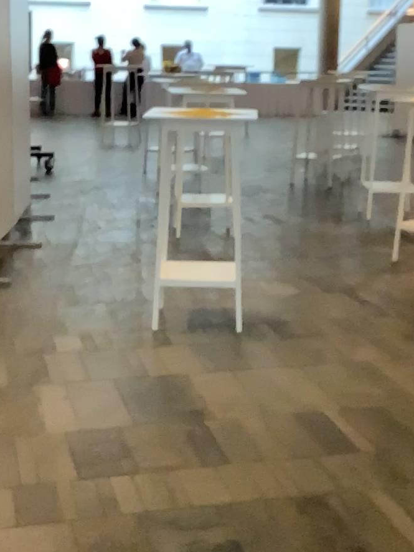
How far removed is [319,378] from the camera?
4719 mm

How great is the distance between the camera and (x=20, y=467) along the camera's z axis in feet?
12.2

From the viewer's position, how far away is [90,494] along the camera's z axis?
3.51 meters

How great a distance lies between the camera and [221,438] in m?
4.01

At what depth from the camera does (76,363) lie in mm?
4857

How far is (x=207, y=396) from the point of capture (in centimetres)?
446

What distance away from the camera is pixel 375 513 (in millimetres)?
3400
